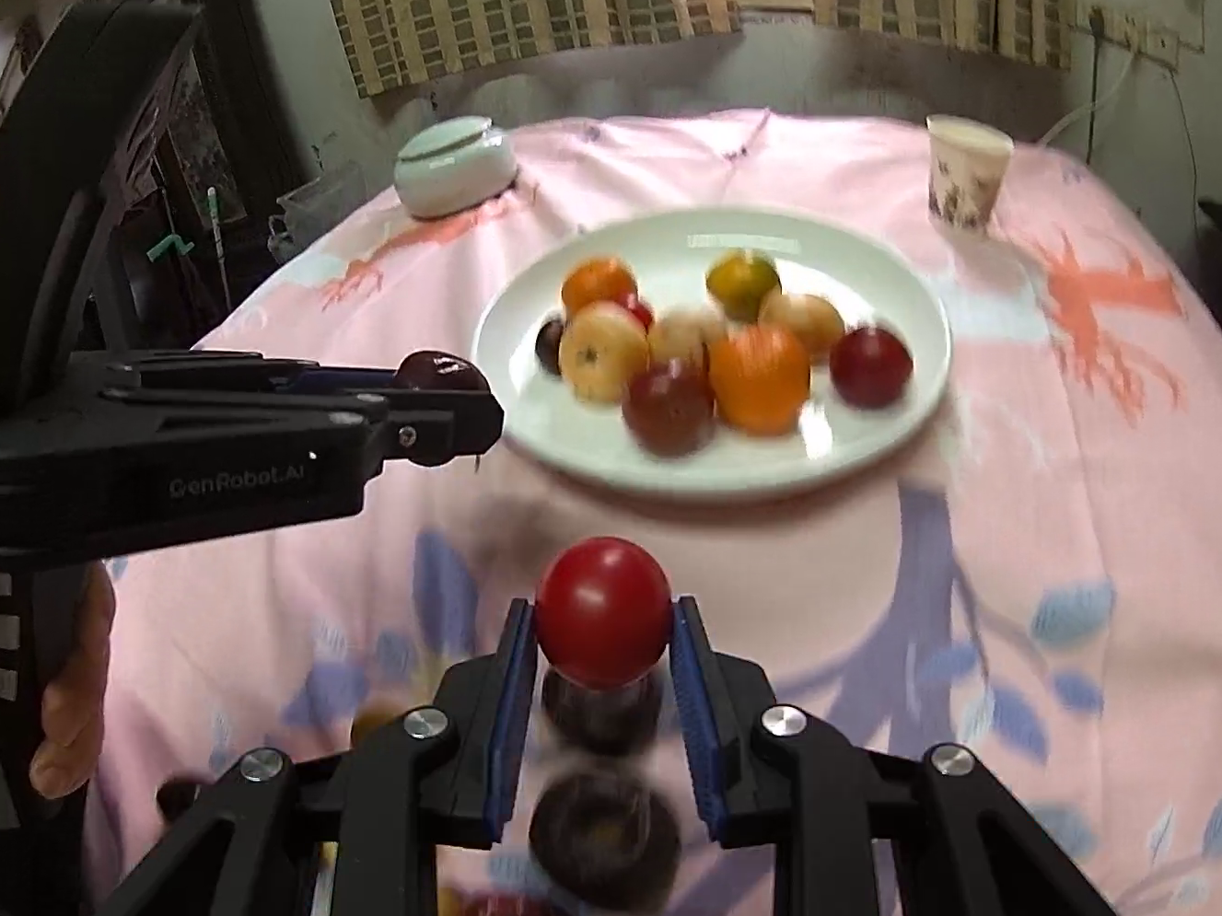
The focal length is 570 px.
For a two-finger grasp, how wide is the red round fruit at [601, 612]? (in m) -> It's about 0.029 meters across.
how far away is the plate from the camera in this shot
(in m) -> Somewhere near 0.306 meters.
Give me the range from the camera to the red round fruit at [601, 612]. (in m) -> Maybe 0.111 meters.
